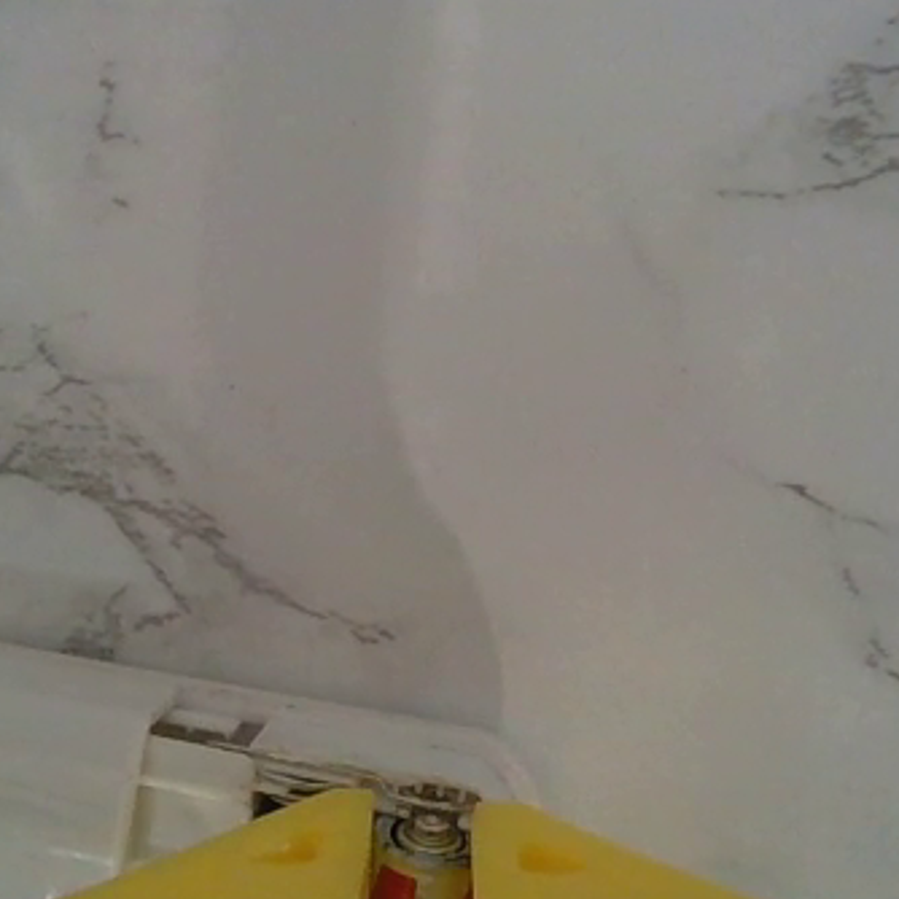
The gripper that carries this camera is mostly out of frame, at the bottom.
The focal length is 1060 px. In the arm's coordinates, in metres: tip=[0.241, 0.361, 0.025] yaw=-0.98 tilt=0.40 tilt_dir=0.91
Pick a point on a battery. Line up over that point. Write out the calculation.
Battery: at (423, 894)
Where the gripper would land: (420, 856)
Gap right in the image ≈ 0.001 m
Gap up in the image ≈ -0.003 m
Image right, in the arm's axes = (cos(yaw), sin(yaw)) = (cos(-0.98), sin(-0.98)) = (0.557, -0.830)
Image up, in the arm's axes = (-sin(yaw), cos(yaw)) = (0.830, 0.557)
Move = gap right × image right + gap up × image up = 0.001 × (0.557, -0.830) + (-0.003) × (0.830, 0.557) = (-0.002, -0.003) m
Target = tip + move = (0.241, 0.361) + (-0.002, -0.003) = (0.239, 0.358) m
Distance to move = √((-0.002)² + (-0.003)²) = 0.004 m
Lined up to begin with (within 0.02 m)? 0.004 < 0.02, so yes
